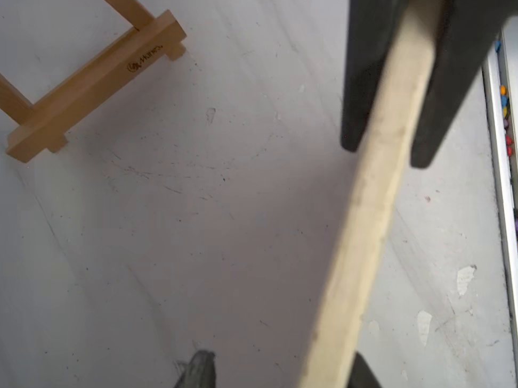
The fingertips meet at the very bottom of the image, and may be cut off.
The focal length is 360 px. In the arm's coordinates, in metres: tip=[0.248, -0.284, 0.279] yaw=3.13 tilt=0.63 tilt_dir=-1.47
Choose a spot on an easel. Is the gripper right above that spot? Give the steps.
Easel: pixel (46, 118)
Where the gripper would land: (283, 371)
Error right in the picture ≈ -0.232 m
Error up in the picture ≈ 0.128 m
Picture right, in the arm's axes = (cos(yaw), sin(yaw)) = (cos(3.13), sin(3.13)) = (-1.000, 0.012)
Picture up, in the arm's axes = (-sin(yaw), cos(yaw)) = (-0.012, -1.000)
Move = error right × picture right + error up × picture up = -0.232 × (-1.000, 0.012) + 0.128 × (-0.012, -1.000) = (0.230, -0.131) m
New position = tip + move = (0.248, -0.284) + (0.230, -0.131) = (0.478, -0.415) m
Length of the move = √(0.230² + (-0.131)²) = 0.265 m
Lined up (within 0.02 m)? 0.265 ≥ 0.02, so no
